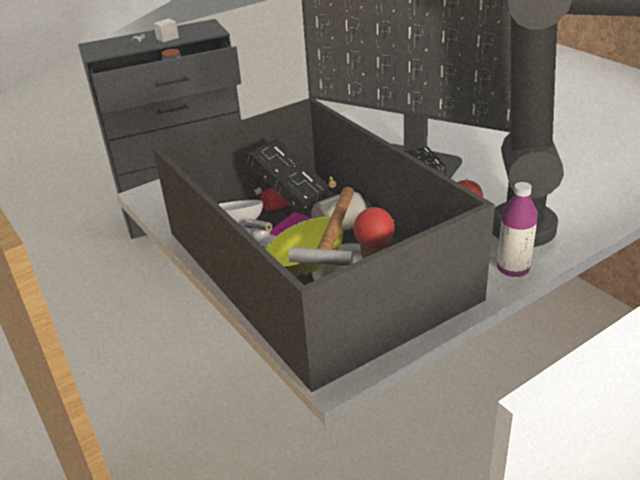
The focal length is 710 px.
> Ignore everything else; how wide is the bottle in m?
0.06
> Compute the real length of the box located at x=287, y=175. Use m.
0.18
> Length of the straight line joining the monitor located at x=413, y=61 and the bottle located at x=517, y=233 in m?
0.52
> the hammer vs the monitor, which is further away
monitor
